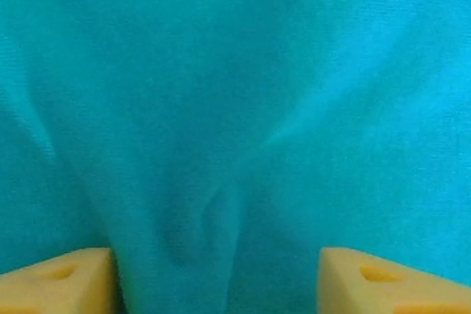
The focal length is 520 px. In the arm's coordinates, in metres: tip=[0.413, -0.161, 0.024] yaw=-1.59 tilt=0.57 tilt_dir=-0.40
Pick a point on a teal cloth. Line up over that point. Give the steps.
Teal cloth: at (212, 21)
Spot straight below the gripper: (212, 272)
Offset right in the picture ≈ 0.000 m
Offset up in the picture ≈ 0.047 m
Picture right, in the arm's axes = (cos(yaw), sin(yaw)) = (cos(-1.59), sin(-1.59)) = (-0.019, -1.000)
Picture up, in the arm's axes = (-sin(yaw), cos(yaw)) = (1.000, -0.019)
Move = offset right × picture right + offset up × picture up = 0.000 × (-0.019, -1.000) + 0.047 × (1.000, -0.019) = (0.047, -0.001) m
New position = tip + move = (0.413, -0.161) + (0.047, -0.001) = (0.460, -0.162) m
Length of the move = √(0.047² + (-0.001)²) = 0.047 m
Lined up before the move (within 0.02 m)? 0.047 ≥ 0.02, so no
